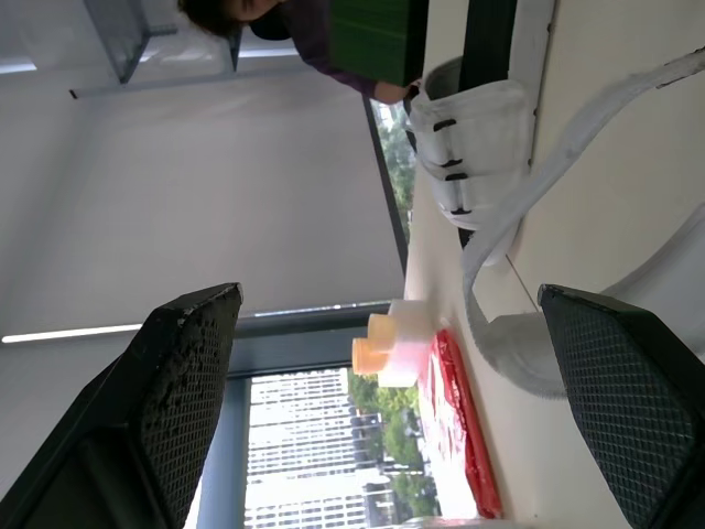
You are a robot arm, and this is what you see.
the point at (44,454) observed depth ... 55 mm
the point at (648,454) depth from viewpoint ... 65 mm
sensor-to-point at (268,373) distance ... 908 mm
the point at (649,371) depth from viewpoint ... 64 mm
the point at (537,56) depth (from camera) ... 204 mm
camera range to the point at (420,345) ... 530 mm
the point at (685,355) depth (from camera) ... 64 mm
